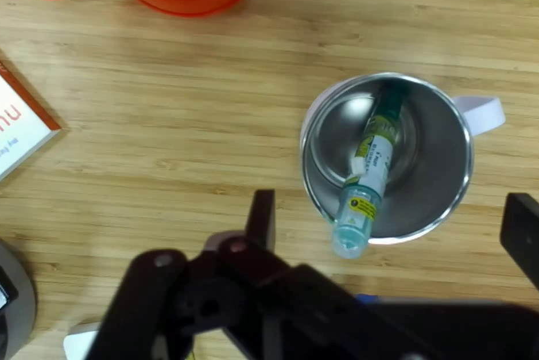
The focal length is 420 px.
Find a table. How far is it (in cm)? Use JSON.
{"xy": [146, 170], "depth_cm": 31.0}
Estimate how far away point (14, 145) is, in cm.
29.2
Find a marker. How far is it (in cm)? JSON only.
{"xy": [370, 161], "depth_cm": 22.6}
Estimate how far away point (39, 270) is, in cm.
32.3
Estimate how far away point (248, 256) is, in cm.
11.1
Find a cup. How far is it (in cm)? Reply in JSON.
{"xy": [427, 187], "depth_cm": 24.9}
